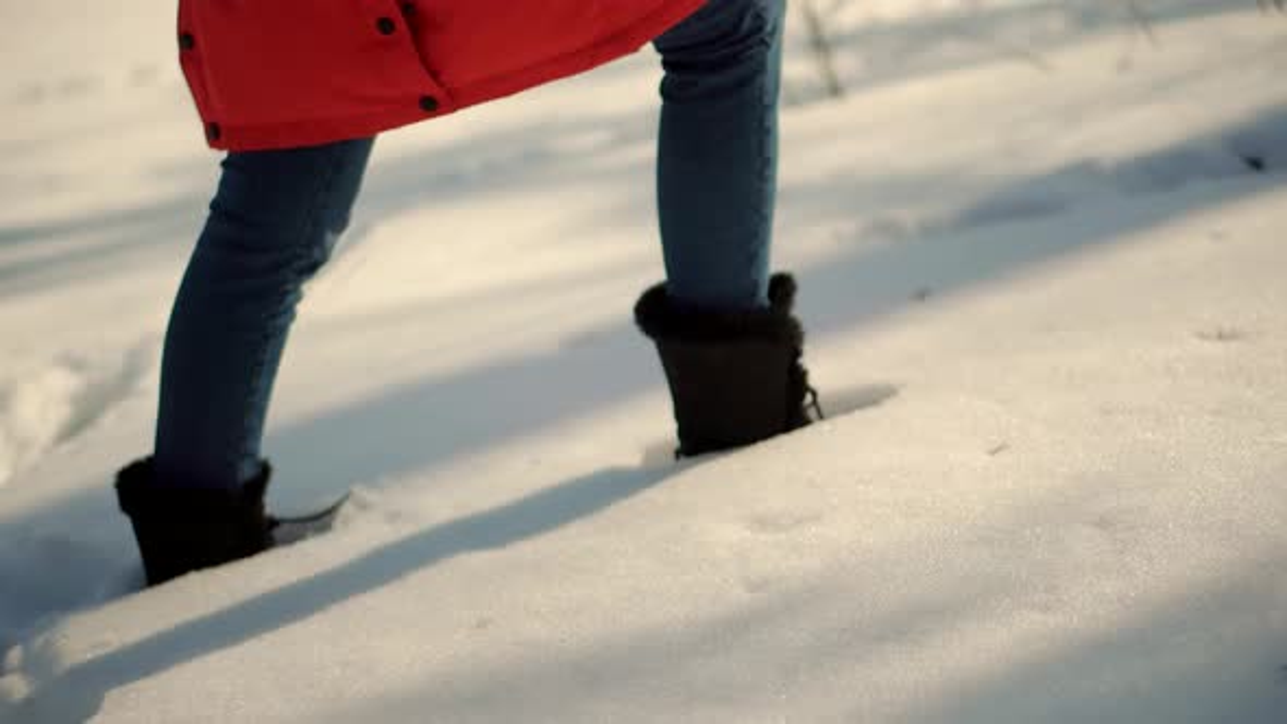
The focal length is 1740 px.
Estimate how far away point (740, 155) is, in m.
1.747
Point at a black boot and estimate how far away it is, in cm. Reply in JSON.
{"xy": [731, 369], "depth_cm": 177.2}
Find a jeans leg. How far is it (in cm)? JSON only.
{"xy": [247, 306], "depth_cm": 169.1}
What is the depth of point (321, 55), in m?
1.512
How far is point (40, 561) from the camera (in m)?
1.864
